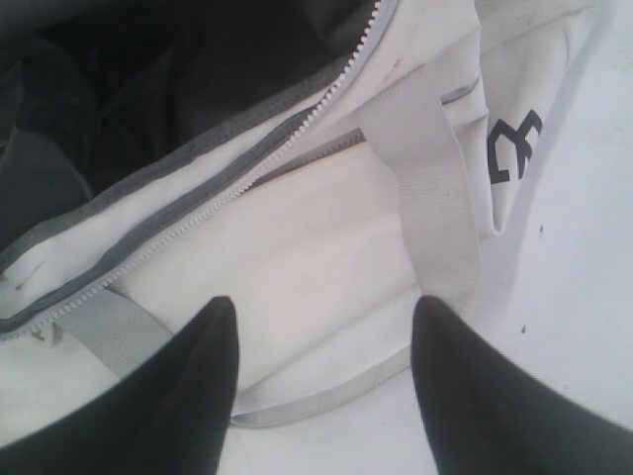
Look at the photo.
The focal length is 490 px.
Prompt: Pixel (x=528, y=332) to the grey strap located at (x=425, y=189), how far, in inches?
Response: 4.2 inches

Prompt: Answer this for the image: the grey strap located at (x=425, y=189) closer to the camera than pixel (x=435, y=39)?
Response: No

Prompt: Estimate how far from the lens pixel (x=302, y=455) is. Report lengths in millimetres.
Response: 296 millimetres

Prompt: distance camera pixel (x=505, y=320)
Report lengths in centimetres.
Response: 28.1 centimetres

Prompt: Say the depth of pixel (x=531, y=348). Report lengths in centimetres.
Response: 27.7 centimetres

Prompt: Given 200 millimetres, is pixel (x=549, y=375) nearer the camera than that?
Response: No

